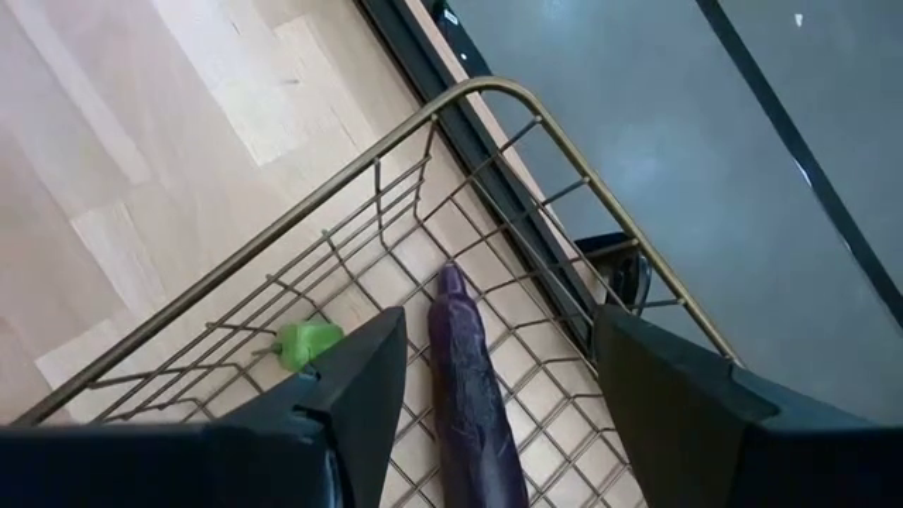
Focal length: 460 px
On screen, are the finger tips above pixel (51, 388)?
Yes.
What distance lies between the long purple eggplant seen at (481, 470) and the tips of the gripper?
That's about 0.149 m.
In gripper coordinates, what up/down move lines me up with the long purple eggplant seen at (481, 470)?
Move the gripper 0.126 m down.
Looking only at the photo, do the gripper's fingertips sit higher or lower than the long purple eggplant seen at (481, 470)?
In the photo, the gripper's fingertips appear higher than the long purple eggplant seen at (481, 470).
